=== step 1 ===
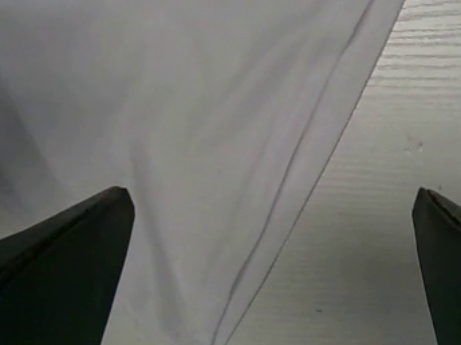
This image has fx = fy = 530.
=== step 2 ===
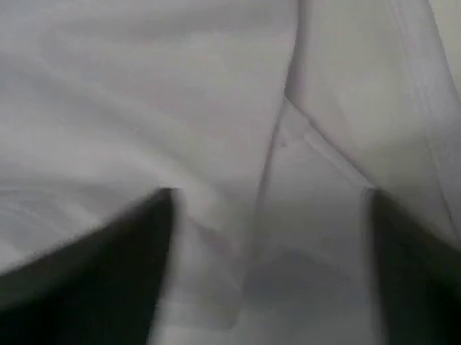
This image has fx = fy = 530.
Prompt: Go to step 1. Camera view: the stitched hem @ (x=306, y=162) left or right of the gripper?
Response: right

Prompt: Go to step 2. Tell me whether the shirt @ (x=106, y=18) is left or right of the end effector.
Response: left

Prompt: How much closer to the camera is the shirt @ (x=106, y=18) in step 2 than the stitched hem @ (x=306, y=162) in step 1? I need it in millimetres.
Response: 84 millimeters

